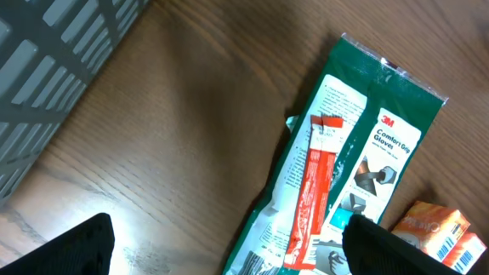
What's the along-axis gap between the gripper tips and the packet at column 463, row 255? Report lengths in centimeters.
12.9 centimeters.
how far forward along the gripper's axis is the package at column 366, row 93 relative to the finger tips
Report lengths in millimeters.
194 millimeters.
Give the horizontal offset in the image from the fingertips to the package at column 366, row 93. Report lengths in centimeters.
Right: 14.1 centimeters.
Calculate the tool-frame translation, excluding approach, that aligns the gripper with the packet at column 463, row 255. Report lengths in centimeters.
Right: 24.7 centimeters / down: 16.9 centimeters.
